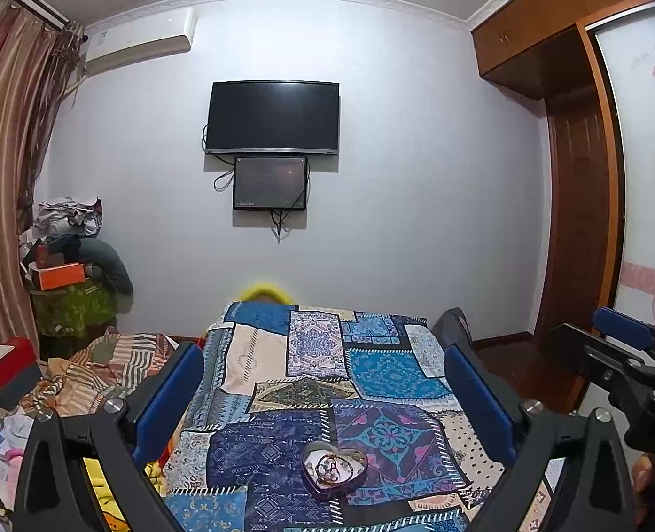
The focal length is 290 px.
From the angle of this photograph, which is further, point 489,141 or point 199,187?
point 489,141

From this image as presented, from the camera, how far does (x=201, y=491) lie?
0.32m

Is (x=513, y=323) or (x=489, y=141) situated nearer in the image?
(x=489, y=141)

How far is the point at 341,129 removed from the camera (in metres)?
1.54

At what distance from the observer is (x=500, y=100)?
163.3cm

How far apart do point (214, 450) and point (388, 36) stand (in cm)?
220.9

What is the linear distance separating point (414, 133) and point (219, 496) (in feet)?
6.16

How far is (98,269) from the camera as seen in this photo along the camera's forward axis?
1.26m

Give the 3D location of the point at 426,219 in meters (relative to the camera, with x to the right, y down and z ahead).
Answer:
(0.619, -0.287, 1.711)

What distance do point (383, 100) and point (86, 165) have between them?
1986mm

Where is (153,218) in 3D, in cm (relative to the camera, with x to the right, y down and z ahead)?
(-103.4, -27.9, 148.2)

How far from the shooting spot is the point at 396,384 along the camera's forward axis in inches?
28.42

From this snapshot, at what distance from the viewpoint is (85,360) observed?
2.622ft

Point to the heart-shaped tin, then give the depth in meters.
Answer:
(333,469), 0.351 meters

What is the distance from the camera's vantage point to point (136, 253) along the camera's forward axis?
1.50 metres

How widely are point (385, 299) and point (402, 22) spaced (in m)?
1.95

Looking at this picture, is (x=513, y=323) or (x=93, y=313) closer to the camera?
(x=93, y=313)

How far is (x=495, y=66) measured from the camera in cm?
137.7
